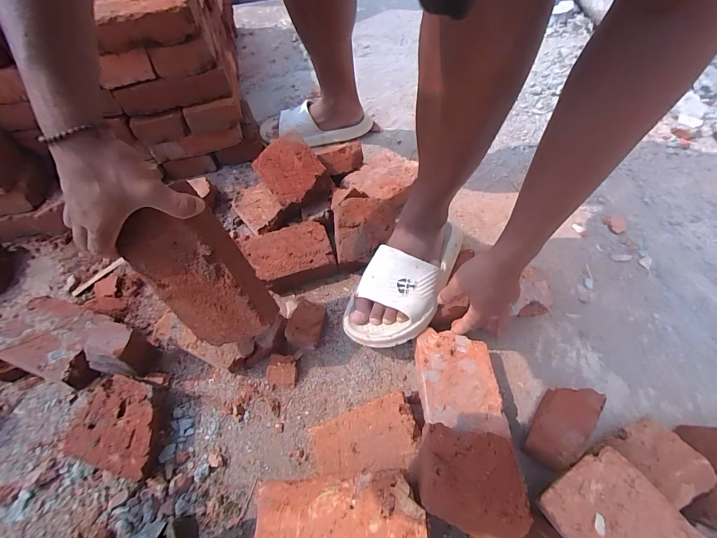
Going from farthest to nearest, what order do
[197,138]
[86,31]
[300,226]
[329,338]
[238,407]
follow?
[197,138]
[300,226]
[329,338]
[238,407]
[86,31]

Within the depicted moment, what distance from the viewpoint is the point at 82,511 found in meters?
0.423

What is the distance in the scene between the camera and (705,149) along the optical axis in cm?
77.3

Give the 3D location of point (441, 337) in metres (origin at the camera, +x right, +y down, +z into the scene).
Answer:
(0.123, 0.101, 0.493)

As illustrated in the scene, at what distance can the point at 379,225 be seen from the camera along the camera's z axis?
0.594 meters

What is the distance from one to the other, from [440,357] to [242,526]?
332 millimetres

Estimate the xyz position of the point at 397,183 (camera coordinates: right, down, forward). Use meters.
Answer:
(0.079, -0.171, 0.668)

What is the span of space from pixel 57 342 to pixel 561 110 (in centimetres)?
69.6

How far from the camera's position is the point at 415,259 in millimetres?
487

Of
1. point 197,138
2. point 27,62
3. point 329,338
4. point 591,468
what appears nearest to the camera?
point 27,62

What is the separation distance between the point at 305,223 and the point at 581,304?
500 mm

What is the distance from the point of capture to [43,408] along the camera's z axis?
0.486 meters

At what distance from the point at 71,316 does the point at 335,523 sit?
49.0 centimetres

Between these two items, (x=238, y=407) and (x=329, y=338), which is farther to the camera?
(x=329, y=338)

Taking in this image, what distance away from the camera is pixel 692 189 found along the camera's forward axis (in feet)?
2.325

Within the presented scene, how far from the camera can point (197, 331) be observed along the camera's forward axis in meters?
0.436

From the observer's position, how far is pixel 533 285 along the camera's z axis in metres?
0.532

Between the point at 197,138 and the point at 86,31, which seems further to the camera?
the point at 197,138

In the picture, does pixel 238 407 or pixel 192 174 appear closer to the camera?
pixel 238 407

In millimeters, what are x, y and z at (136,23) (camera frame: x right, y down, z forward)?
(-344, -381, 516)

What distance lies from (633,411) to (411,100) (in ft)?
2.624

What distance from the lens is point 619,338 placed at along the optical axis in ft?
1.744

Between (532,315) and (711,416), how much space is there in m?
0.260
